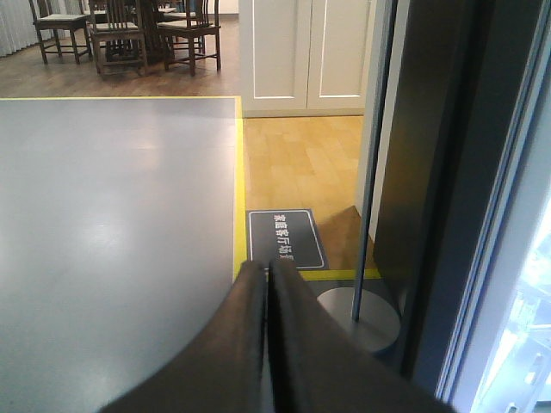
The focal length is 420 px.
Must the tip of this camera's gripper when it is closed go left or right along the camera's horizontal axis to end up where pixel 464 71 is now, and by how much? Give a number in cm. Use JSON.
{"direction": "right", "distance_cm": 19.4}

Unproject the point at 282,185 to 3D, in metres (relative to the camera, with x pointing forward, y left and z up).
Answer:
(2.160, -0.095, 0.016)

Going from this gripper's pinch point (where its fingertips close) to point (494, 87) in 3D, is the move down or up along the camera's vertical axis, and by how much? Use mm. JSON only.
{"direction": "up", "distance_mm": 120}

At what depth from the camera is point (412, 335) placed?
21.53 inches

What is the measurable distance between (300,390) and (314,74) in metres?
3.10

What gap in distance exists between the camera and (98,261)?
5.294 ft

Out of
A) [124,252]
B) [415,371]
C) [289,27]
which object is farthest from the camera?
[289,27]

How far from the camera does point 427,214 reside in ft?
1.64

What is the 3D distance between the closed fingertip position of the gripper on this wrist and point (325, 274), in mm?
1447

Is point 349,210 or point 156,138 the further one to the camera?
point 156,138

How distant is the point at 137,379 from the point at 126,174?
132.9cm

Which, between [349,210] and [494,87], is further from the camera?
[349,210]

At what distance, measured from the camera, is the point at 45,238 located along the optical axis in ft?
5.79

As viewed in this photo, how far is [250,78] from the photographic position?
3048 millimetres

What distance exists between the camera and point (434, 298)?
0.49 m

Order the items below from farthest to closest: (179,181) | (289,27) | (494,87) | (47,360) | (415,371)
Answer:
(289,27) → (179,181) → (47,360) → (415,371) → (494,87)

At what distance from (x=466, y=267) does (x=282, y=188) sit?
1.69 metres

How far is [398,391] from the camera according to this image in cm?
6.0

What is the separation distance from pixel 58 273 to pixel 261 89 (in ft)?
6.48

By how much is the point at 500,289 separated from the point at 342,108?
9.129ft

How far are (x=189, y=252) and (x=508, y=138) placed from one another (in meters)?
1.40

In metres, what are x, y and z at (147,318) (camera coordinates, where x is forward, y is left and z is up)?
(1.352, 0.372, -0.416)

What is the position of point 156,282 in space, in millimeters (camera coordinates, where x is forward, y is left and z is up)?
(1505, 384, -335)

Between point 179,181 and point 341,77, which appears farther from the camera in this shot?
point 341,77

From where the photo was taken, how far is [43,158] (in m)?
2.48

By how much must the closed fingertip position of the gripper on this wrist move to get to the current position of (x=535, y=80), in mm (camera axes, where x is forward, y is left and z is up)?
(235, -227, 121)

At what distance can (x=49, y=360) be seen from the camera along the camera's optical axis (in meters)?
1.22
